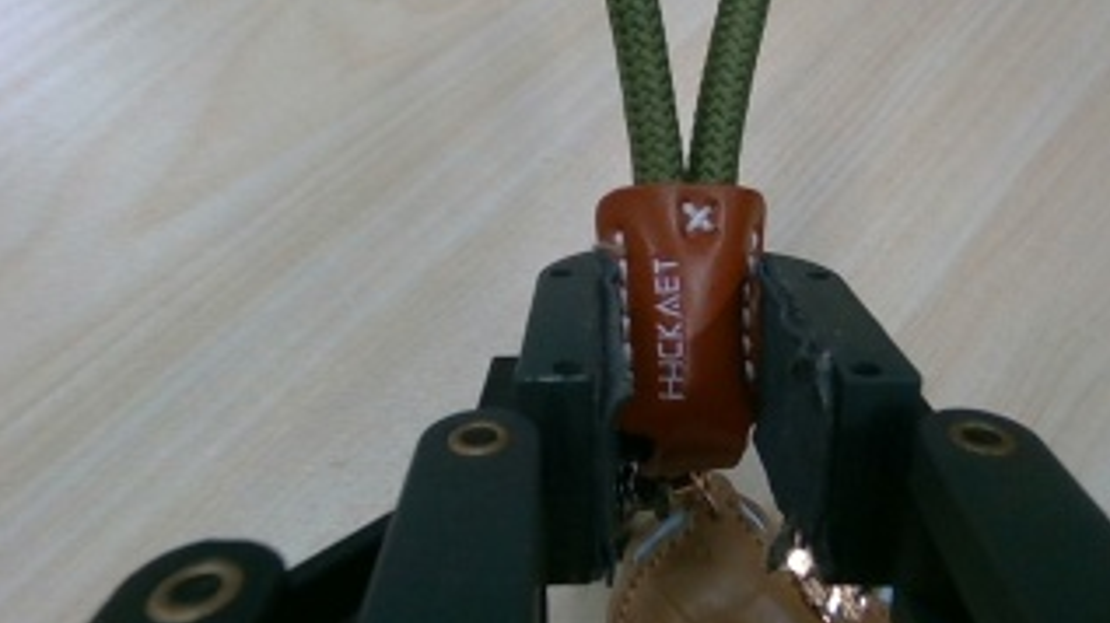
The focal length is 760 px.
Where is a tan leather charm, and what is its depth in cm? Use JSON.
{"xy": [709, 614], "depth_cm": 9.4}
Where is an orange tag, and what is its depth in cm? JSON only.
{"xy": [681, 229], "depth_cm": 9.1}
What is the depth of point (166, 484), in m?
0.140
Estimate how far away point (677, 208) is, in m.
0.092
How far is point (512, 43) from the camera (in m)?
0.183
